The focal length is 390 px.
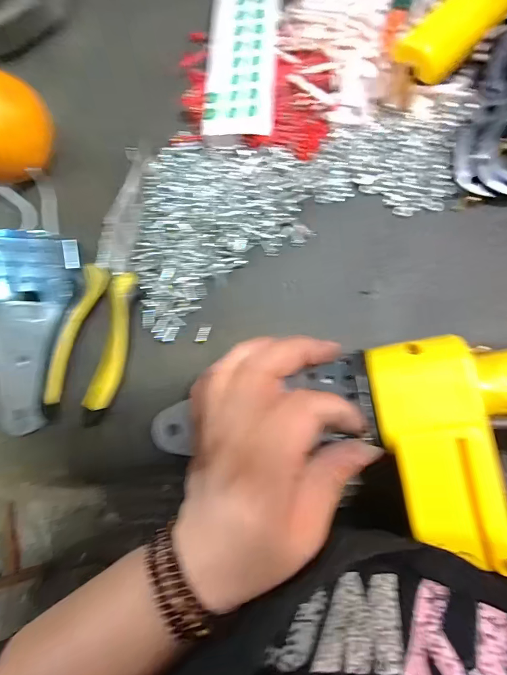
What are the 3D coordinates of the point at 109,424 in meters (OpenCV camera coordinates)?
(-0.100, 0.061, 0.271)

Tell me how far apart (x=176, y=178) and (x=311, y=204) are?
0.318ft

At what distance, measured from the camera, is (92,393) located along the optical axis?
257 mm

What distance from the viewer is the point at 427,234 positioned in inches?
10.05

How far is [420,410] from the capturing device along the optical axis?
190 mm

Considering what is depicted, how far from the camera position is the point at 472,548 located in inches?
7.16

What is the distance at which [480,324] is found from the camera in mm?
239

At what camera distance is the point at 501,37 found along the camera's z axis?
0.24 metres

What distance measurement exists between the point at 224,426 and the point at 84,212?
8.99 inches

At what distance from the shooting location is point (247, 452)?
179mm

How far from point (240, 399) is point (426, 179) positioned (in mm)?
189

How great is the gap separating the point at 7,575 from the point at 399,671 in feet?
3.75

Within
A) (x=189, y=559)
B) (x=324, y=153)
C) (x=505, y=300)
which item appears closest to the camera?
(x=189, y=559)

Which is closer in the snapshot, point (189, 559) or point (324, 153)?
point (189, 559)

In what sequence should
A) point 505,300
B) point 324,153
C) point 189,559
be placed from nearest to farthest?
point 189,559 < point 505,300 < point 324,153

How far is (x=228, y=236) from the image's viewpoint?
26.5cm

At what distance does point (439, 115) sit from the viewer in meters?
0.26

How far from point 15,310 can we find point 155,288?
98 millimetres

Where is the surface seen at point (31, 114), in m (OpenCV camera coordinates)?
(-0.157, -0.158, 0.275)

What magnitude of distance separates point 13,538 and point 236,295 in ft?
3.56

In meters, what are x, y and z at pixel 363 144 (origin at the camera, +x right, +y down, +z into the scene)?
(0.074, -0.130, 0.260)

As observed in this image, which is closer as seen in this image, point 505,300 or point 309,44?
point 505,300

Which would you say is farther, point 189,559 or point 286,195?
point 286,195
